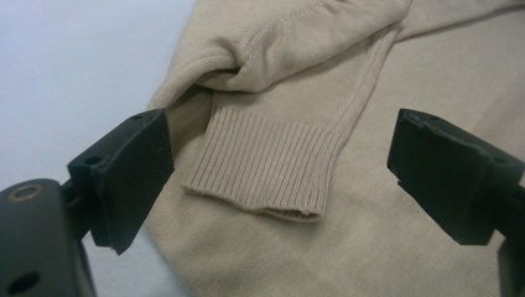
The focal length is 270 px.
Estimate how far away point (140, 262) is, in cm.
13.3
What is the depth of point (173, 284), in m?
0.128
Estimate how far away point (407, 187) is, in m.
0.091
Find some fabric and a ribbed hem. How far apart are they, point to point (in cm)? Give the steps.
Fabric: pixel (281, 115), depth ≈ 18.2 cm
Ribbed hem: pixel (265, 162), depth ≈ 16.3 cm
Gap across the image ≈ 3.3 cm
Depth gap = 18.2 - 16.3 = 1.9 cm
Straight-line distance = √(gap across the image² + depth gap²) = √(3.3² + 1.9²) = 3.8 cm
